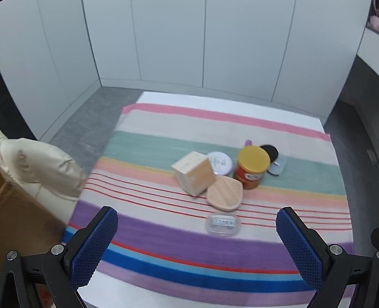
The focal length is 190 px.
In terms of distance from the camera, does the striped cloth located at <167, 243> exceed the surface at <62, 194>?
Nope
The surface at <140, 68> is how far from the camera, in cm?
125.9 cm
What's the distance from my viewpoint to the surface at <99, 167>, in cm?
37.3 cm
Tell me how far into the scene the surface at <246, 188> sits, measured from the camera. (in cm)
33.7 cm
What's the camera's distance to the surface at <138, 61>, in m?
1.209 m
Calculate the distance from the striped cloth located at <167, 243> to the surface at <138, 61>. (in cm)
126.7 cm
